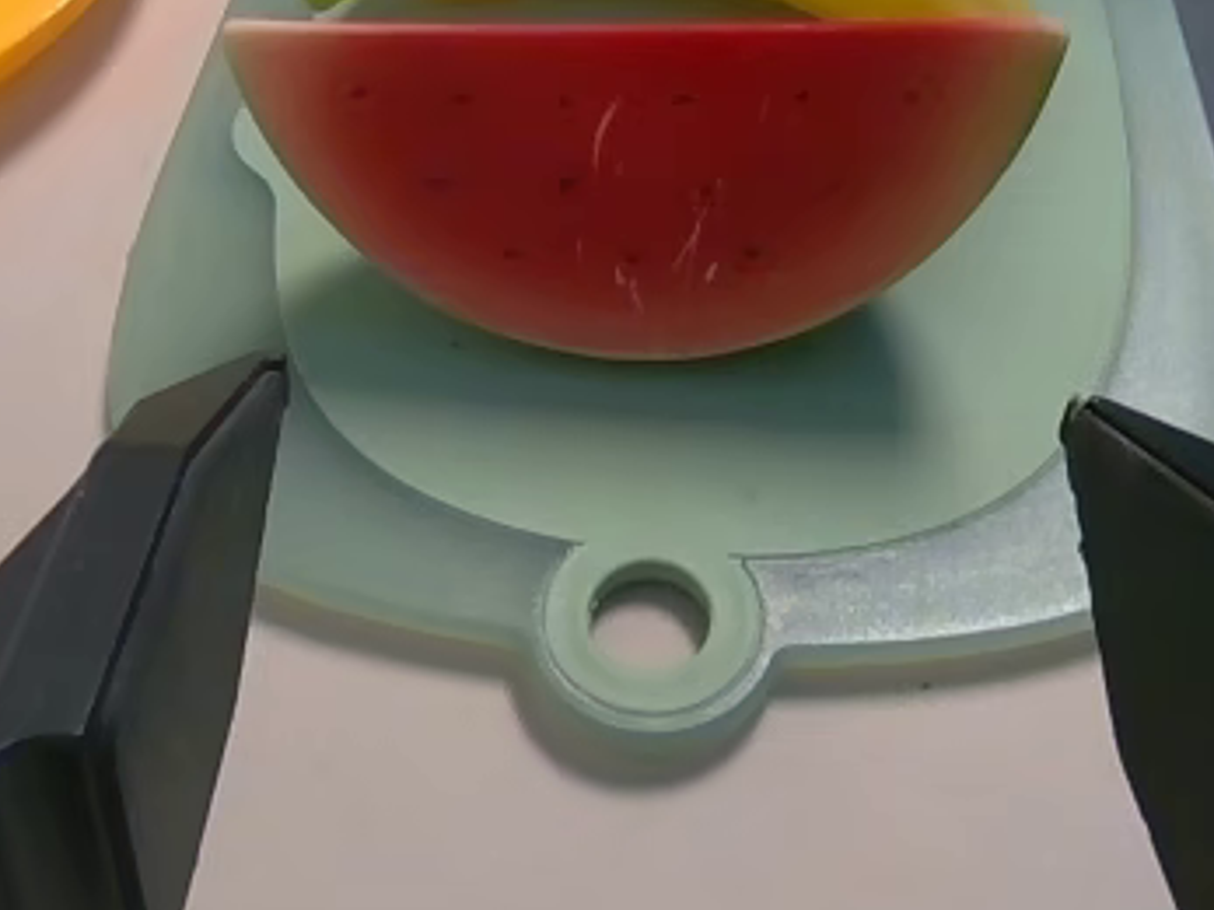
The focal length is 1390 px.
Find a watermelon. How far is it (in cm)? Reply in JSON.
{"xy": [610, 190], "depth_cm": 22.0}
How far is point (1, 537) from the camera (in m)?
0.24
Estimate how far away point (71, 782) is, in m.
0.08
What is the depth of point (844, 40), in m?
0.20
